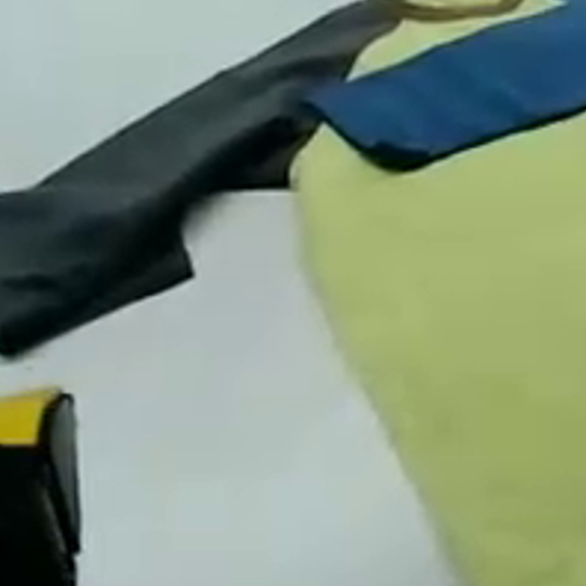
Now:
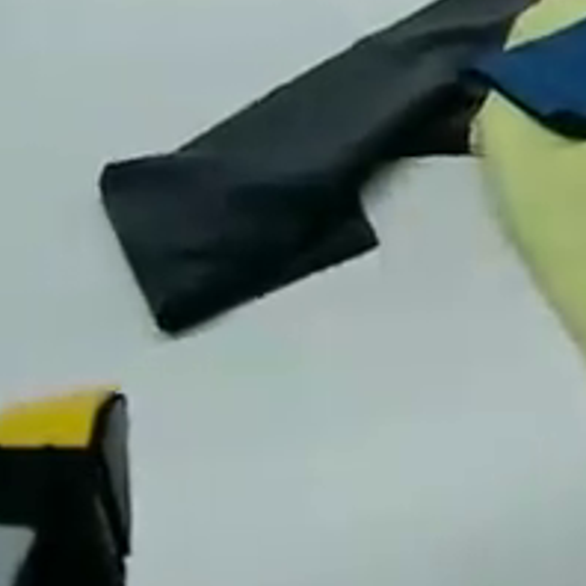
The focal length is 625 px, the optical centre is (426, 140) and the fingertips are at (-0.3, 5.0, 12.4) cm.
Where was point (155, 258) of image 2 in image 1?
out of view
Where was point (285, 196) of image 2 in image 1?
[116, 229]
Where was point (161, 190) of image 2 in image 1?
[13, 224]
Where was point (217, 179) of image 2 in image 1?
[63, 212]
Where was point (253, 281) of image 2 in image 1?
[78, 311]
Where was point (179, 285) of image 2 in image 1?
[14, 314]
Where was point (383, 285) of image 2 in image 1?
[192, 317]
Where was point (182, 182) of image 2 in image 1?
[33, 215]
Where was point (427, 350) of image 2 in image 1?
[221, 378]
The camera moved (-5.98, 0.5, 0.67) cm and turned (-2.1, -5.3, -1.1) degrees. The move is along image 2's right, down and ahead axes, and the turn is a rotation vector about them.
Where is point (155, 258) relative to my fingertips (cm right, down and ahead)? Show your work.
Match in image 1: out of view, so can't triangulate
Depth ≈ 24.7 cm
Right of the camera ≈ -11.7 cm
Down from the camera ≈ 5.1 cm
Offset = (right, down, depth) − fingertips = (-11.7, 5.1, 24.7) − (-0.3, 5.0, 12.4) = (-11.4, 0.1, 12.3) cm
Between the fingers? no
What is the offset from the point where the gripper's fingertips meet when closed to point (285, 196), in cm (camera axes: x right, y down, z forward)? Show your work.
Match in image 1: (116, 229)
Lens distortion: too large to triangulate
Depth ≈ 27.1 cm
Right of the camera = (x − centre x) × depth / focal length = (285 − 426) × 27.1 / 625 = -6.1 cm
Down from the camera = (y − centre y) × depth / focal length = (196 − 140) × 27.1 / 625 = 2.4 cm
Offset = (right, down, depth) − fingertips = (-6.1, 2.4, 27.1) − (-0.3, 5.0, 12.4) = (-5.8, -2.6, 14.7) cm
Between the fingers? no
